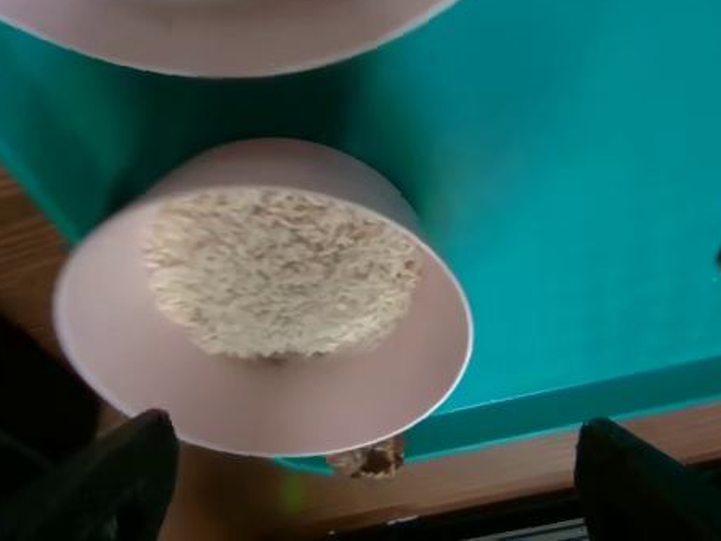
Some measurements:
- forward gap from the fingertips along the approach axis to the rice: 83 mm
- fingertip-to-rice lateral offset: Left by 31 mm
